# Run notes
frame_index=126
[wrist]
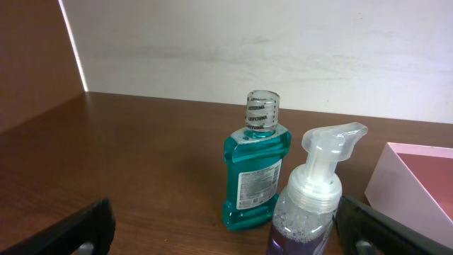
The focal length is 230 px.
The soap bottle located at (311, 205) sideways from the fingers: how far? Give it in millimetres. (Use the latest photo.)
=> 64 right
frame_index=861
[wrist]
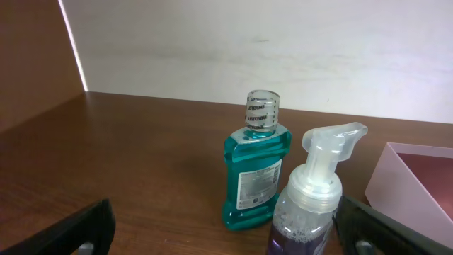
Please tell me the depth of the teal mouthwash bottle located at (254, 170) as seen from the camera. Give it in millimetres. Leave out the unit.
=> 241
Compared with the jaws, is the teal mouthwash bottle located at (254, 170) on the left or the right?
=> right
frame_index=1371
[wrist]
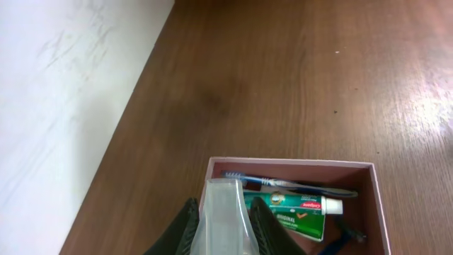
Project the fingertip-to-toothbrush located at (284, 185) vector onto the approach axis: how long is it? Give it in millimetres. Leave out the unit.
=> 186
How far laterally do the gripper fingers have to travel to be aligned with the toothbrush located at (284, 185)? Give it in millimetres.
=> 81 right
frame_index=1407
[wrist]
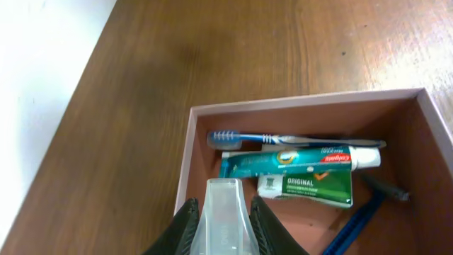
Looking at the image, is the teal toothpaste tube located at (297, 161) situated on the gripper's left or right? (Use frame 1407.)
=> right
